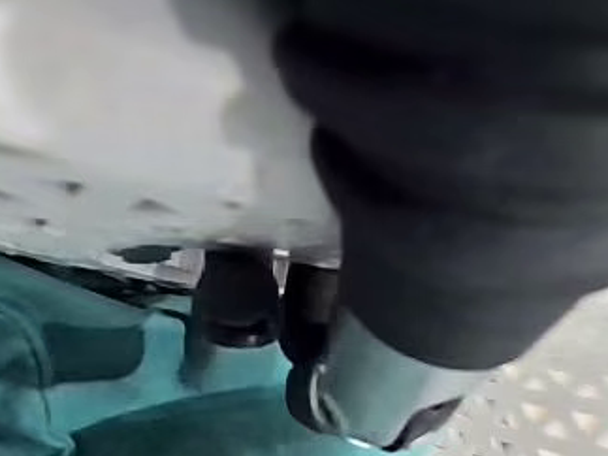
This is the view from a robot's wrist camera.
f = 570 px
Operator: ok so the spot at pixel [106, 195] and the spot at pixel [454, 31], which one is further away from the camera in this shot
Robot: the spot at pixel [106, 195]
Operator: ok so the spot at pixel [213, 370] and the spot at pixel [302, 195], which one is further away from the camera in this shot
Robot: the spot at pixel [213, 370]
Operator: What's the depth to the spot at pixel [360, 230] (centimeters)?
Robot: 6.9 centimetres
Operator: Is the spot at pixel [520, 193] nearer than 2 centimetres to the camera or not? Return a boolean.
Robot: false
